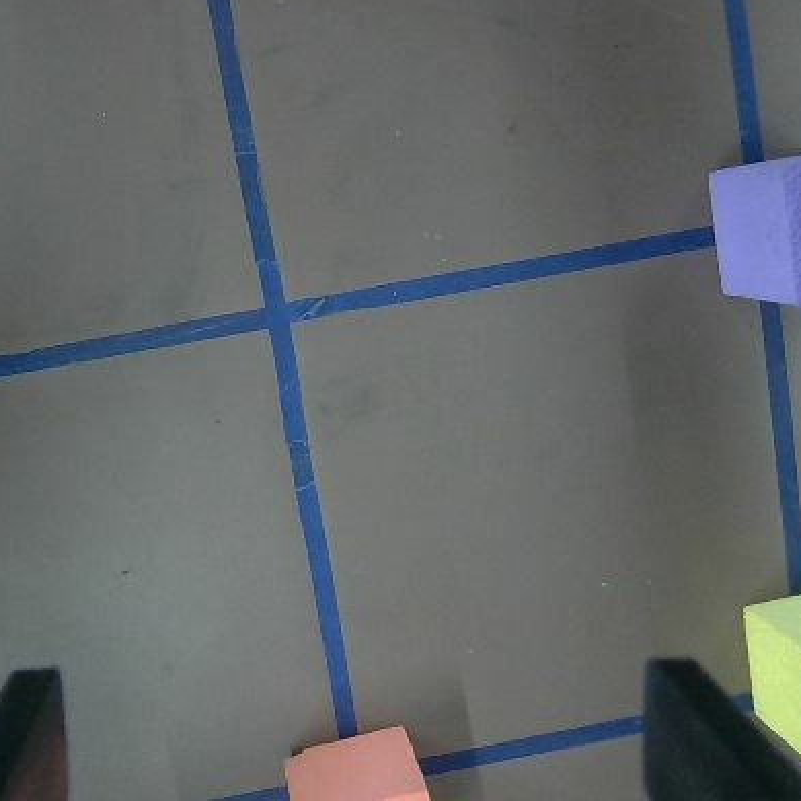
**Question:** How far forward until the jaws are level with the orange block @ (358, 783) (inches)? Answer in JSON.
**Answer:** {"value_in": 10.2}

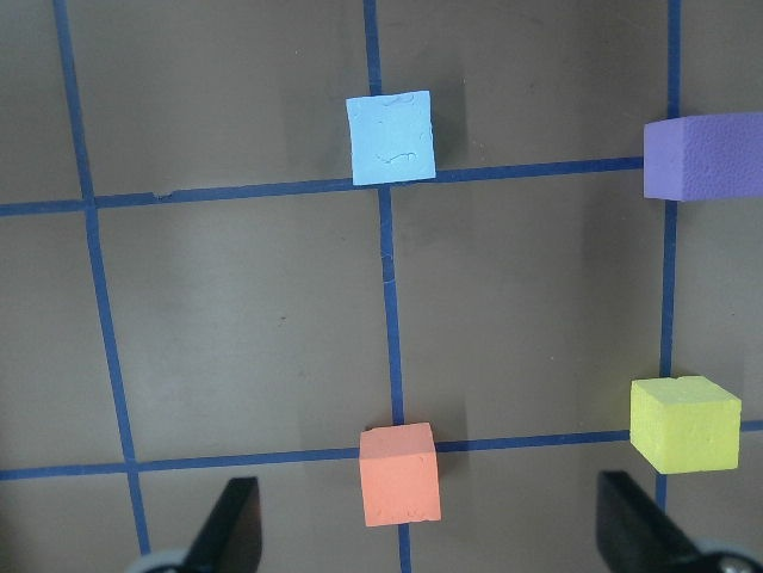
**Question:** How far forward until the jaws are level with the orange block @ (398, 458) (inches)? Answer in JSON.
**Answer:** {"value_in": 10.5}

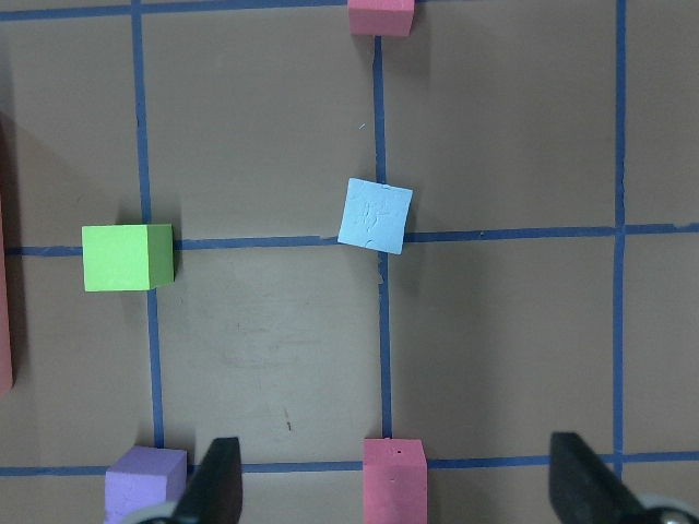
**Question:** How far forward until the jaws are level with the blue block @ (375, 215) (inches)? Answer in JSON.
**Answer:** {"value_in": 12.2}

